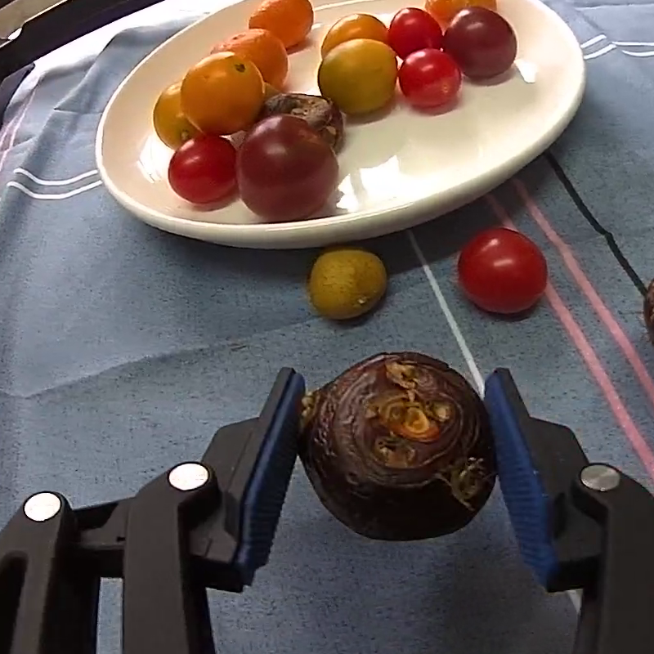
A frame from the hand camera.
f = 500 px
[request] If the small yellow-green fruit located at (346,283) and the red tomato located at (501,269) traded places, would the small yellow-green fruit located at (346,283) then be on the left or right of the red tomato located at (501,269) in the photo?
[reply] right
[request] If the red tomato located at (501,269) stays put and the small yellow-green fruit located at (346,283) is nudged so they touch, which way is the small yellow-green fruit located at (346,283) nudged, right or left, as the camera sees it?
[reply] right
